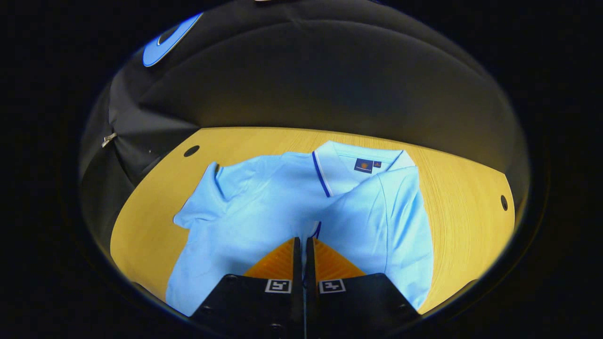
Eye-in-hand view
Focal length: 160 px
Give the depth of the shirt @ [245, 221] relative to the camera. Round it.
7 inches
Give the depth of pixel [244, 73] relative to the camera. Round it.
7 inches
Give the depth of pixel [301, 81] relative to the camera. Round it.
8 inches
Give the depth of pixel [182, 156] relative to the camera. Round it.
11 inches
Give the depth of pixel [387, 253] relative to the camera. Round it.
5 inches
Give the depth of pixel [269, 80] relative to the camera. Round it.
8 inches
